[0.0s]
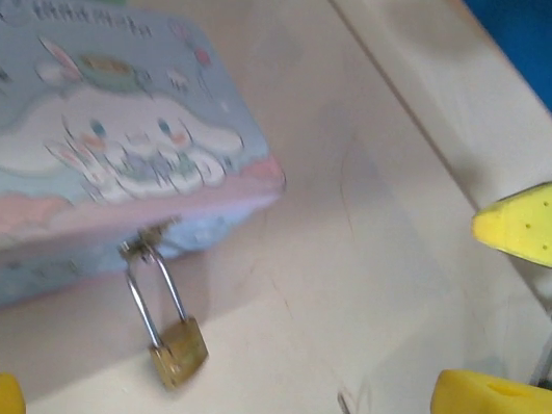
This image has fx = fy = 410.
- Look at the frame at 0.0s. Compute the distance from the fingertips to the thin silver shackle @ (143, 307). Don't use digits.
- Eleven centimetres.
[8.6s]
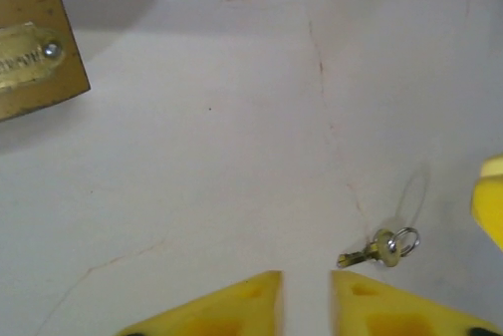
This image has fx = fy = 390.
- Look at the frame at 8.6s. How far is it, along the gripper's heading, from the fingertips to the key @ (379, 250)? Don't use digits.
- Six centimetres.
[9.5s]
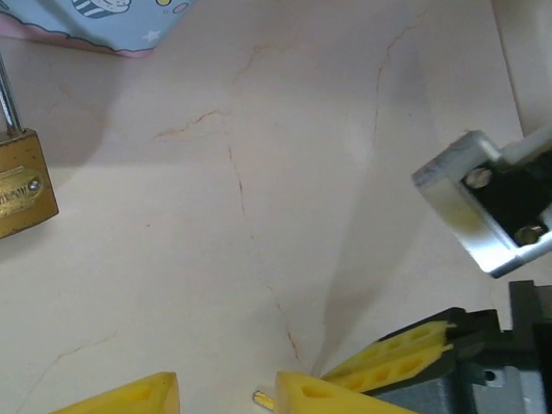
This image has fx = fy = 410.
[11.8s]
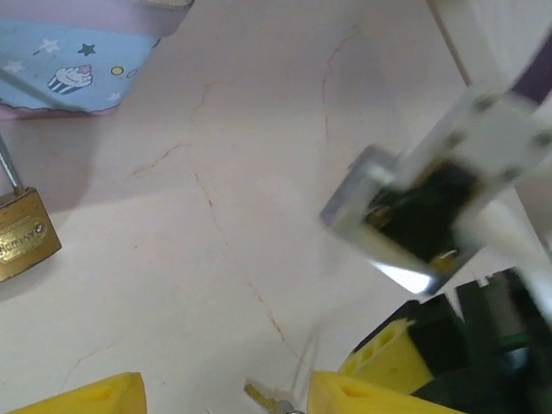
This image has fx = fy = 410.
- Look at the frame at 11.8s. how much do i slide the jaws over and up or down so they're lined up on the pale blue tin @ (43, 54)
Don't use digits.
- Left by six centimetres / up by seven centimetres.
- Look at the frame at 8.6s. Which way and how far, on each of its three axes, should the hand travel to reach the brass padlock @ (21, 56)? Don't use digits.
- Left by six centimetres / up by five centimetres / forward by one centimetre.
